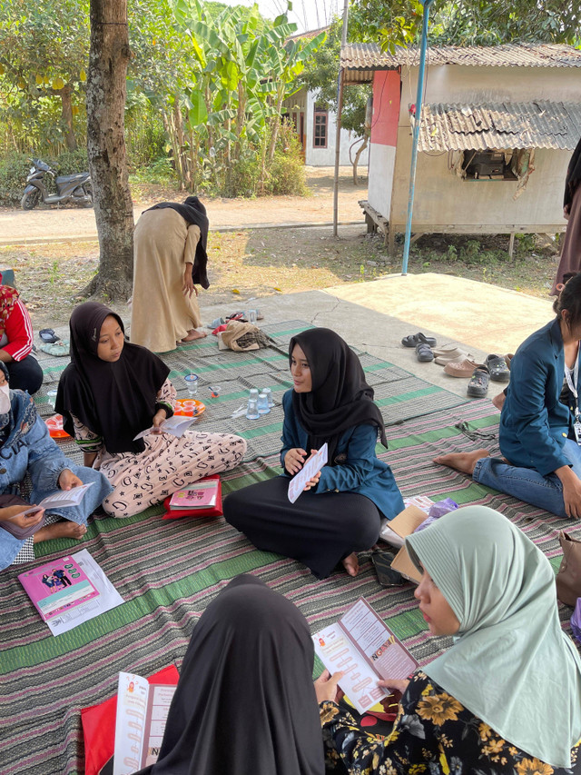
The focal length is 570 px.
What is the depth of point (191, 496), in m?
2.981
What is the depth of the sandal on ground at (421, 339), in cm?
527.7
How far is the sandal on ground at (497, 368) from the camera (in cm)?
457.8
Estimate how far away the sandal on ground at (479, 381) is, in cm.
435.5
